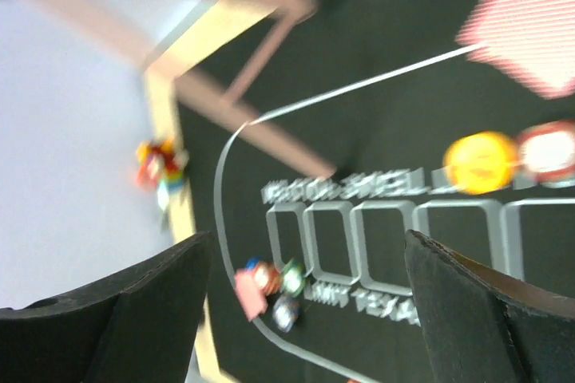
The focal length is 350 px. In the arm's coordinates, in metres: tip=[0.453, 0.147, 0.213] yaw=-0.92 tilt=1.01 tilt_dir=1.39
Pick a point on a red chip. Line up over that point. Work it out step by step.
Red chip: pixel (556, 144)
Where the gripper would land: (486, 205)
Offset right in the picture ≈ 0.049 m
Offset up in the picture ≈ 0.049 m
Picture right, in the arm's axes = (cos(yaw), sin(yaw)) = (cos(-0.92), sin(-0.92)) = (0.606, -0.796)
Picture up, in the arm's axes = (-sin(yaw), cos(yaw)) = (0.796, 0.606)
Move = offset right × picture right + offset up × picture up = 0.049 × (0.606, -0.796) + 0.049 × (0.796, 0.606) = (0.069, -0.009) m
New position = tip + move = (0.453, 0.147) + (0.069, -0.009) = (0.522, 0.138) m
Distance to move = √(0.069² + (-0.009)²) = 0.070 m
Already lined up (within 0.02 m)? 0.070 ≥ 0.02, so no
